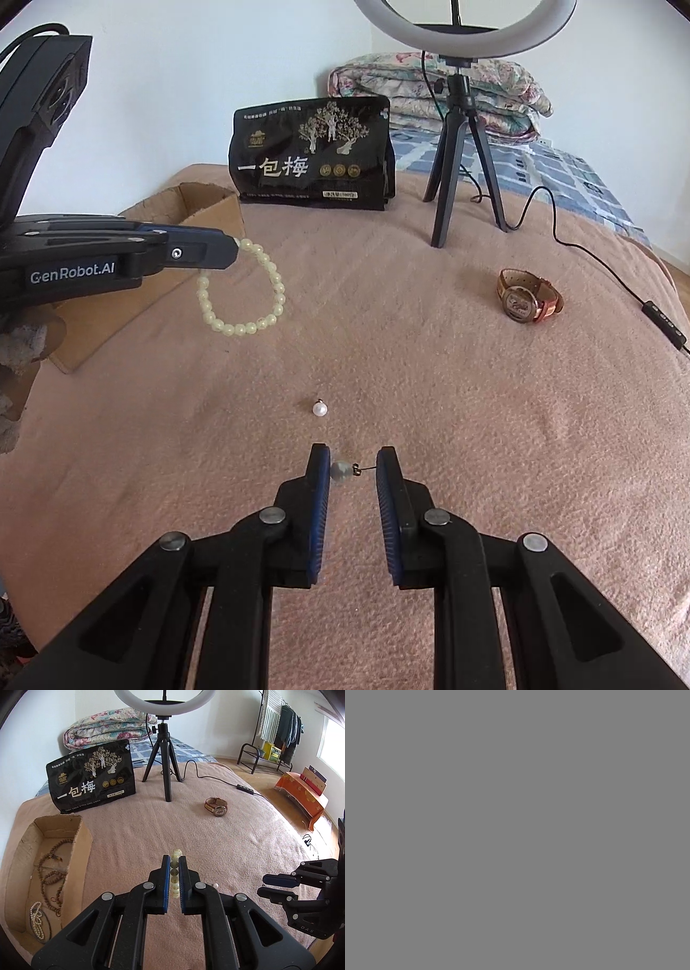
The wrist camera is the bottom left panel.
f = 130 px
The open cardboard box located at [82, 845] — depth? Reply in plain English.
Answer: 17.8cm from the camera.
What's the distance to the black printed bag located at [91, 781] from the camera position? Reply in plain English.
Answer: Looks like 27.3cm.
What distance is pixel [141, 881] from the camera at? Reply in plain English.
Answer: It's 19.1cm away.
